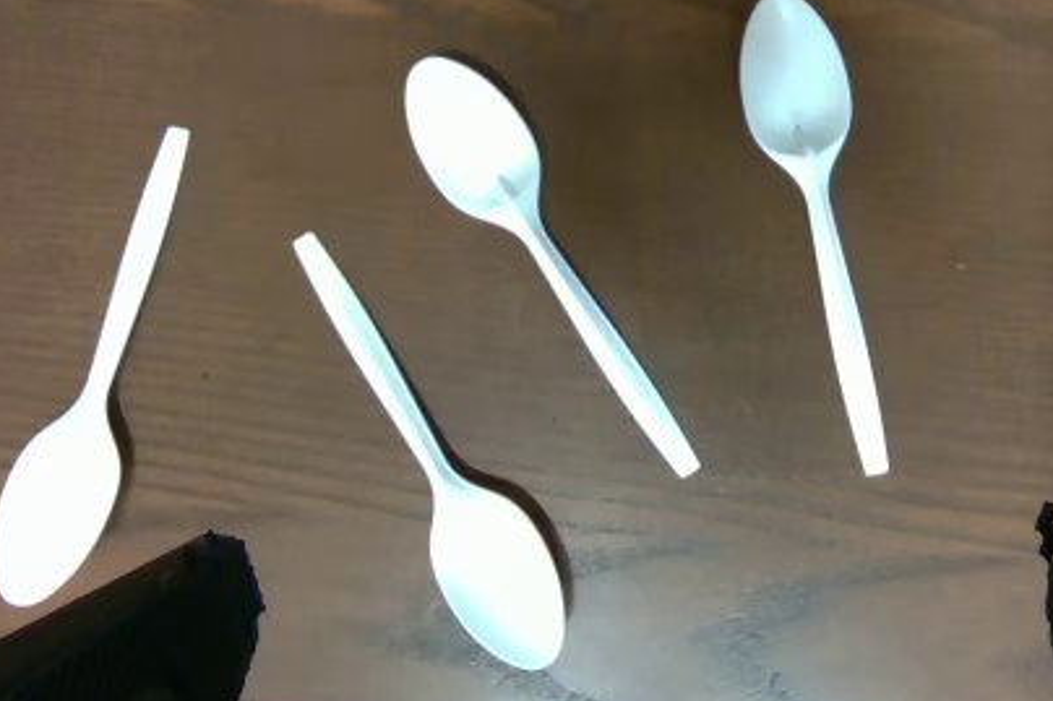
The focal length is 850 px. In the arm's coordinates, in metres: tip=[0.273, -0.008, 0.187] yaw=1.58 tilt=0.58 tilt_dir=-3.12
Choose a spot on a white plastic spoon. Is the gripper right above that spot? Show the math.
White plastic spoon: pixel (796, 84)
Spot straight below the gripper: (645, 450)
Gap right in the picture ≈ 0.051 m
Gap up in the picture ≈ 0.127 m
Picture right, in the arm's axes = (cos(yaw), sin(yaw)) = (cos(1.58), sin(1.58)) = (-0.009, 1.000)
Picture up, in the arm's axes = (-sin(yaw), cos(yaw)) = (-1.000, -0.009)
Move = gap right × picture right + gap up × picture up = 0.051 × (-0.009, 1.000) + 0.127 × (-1.000, -0.009) = (-0.127, 0.050) m
New position = tip + move = (0.273, -0.008) + (-0.127, 0.050) = (0.146, 0.042) m
Distance to move = √((-0.127)² + 0.050²) = 0.136 m
Lined up (within 0.02 m)? 0.136 ≥ 0.02, so no
